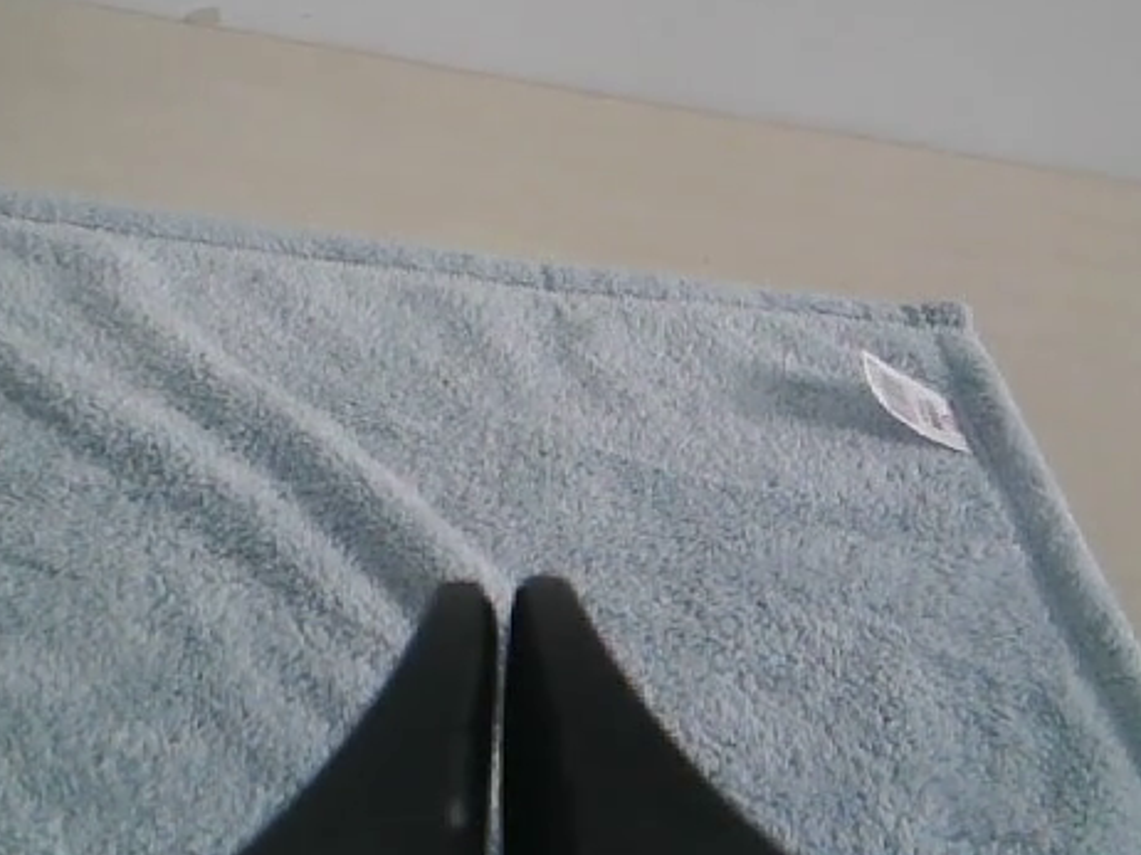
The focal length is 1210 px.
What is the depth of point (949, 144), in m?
0.66
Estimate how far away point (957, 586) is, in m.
0.38
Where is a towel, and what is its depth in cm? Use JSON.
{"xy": [109, 490], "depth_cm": 37.1}
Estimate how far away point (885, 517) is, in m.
0.41
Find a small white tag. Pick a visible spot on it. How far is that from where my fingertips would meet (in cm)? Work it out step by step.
Where the fingertips would meet: pixel (508, 663), depth ≈ 12.0 cm
Small white tag: pixel (905, 399), depth ≈ 46.0 cm
Forward = object depth - fingertip depth = 46.0 - 12.0 = 34.0 cm
Right of the fingertips ≈ 14.8 cm
Down from the fingertips ≈ -1.0 cm
Distance = √(forward² + right² + down²) = √(34.0² + 14.8² + (-1.0)²) = 37.1 cm
